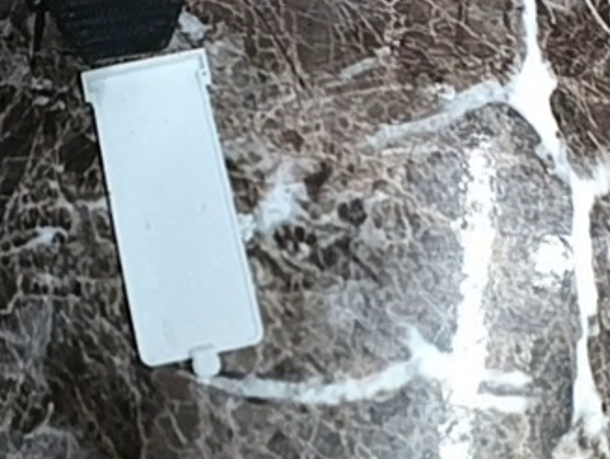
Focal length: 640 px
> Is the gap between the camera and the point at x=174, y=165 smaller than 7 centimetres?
no
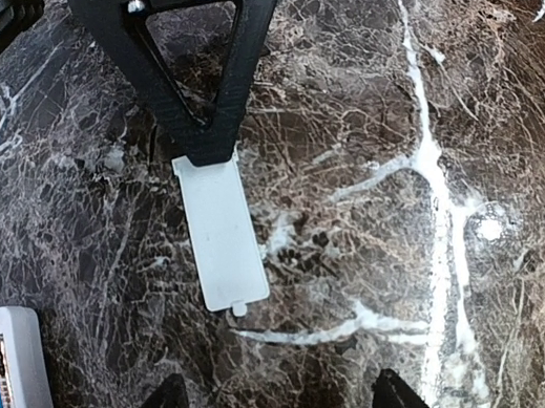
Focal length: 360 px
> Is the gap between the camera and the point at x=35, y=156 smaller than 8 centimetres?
no
